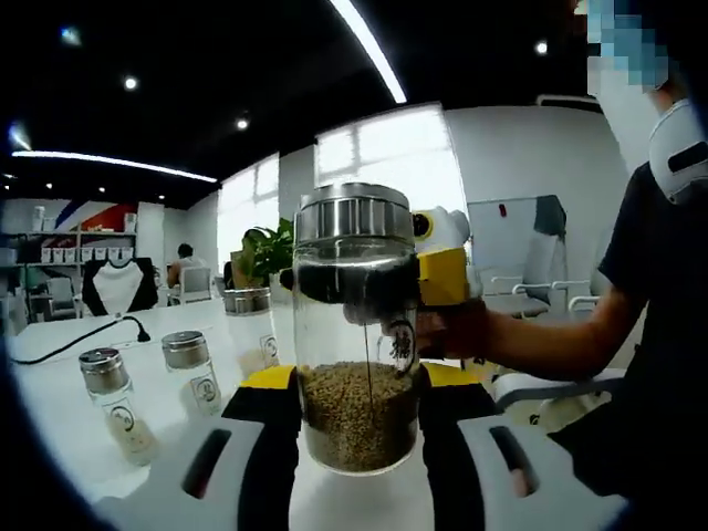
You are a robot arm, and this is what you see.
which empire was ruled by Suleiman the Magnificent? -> the Ottoman Empire
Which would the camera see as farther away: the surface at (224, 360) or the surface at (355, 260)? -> the surface at (224, 360)
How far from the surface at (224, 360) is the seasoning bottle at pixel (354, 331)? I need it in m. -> 0.34 metres
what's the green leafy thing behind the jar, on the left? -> a potted plant
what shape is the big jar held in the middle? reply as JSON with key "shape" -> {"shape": "cylinder"}
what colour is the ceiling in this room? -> The ceiling is black.
